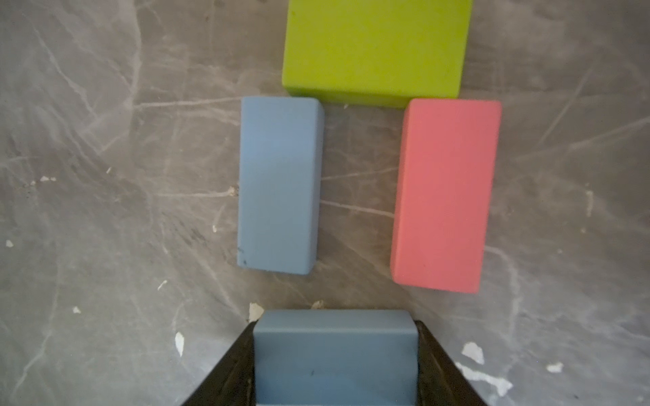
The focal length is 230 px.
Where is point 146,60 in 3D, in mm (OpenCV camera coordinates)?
(-70, -51, 87)

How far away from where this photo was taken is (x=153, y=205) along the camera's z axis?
0.303 ft

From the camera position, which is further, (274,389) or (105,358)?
(105,358)

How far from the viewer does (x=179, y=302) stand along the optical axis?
96 millimetres

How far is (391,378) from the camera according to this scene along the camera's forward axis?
7.3 centimetres

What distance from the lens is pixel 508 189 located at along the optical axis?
0.079 meters

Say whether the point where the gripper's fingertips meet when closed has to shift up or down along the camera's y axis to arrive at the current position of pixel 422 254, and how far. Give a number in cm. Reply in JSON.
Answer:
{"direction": "up", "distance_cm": 3.6}

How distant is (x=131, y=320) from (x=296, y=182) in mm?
96

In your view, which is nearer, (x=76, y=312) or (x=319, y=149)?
(x=319, y=149)

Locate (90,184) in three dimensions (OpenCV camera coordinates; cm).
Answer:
(-10.0, -0.8, 9.4)

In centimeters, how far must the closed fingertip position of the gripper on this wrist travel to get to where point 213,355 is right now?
5.2

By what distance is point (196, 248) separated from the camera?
0.303 ft

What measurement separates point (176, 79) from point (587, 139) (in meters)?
0.145

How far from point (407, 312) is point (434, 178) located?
0.046m

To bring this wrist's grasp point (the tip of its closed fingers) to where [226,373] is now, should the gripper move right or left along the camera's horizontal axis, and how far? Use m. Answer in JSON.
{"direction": "left", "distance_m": 0.032}

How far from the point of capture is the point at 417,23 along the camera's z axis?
0.065m

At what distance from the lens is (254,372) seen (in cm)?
7.8

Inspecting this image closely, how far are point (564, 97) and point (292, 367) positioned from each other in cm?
12.0

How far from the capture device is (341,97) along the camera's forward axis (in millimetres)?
75

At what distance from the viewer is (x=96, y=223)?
9.6cm

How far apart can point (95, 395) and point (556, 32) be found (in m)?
0.225

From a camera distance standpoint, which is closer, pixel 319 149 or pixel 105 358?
pixel 319 149

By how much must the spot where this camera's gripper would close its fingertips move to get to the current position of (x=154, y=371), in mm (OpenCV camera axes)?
(-79, 18, 5)

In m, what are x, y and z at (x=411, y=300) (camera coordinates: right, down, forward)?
(0.030, 0.033, 0.086)

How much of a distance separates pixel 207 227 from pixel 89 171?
55 millimetres
